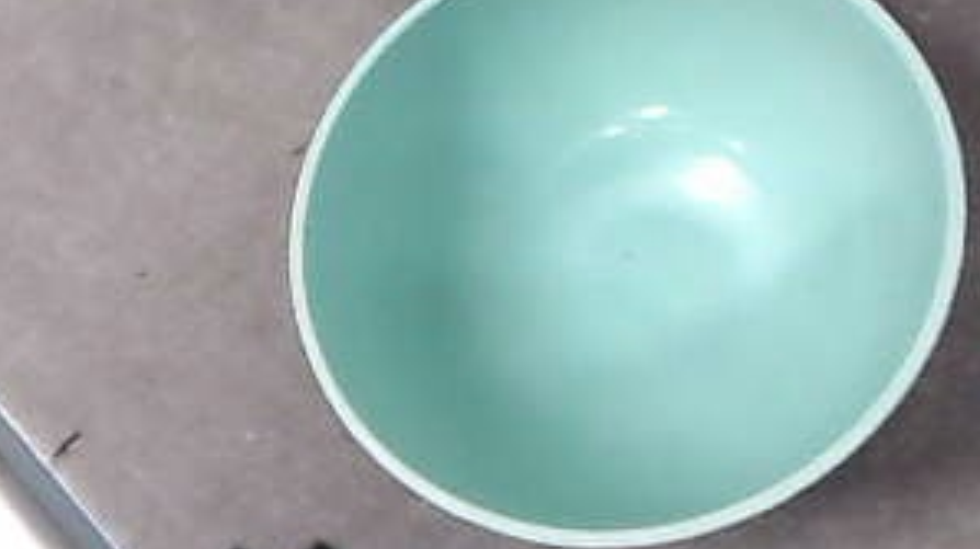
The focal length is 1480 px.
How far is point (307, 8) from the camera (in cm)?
37.5
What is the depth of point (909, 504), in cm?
28.4
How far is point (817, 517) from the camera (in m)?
0.290
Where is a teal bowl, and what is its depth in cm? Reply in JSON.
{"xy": [629, 212], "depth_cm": 31.8}
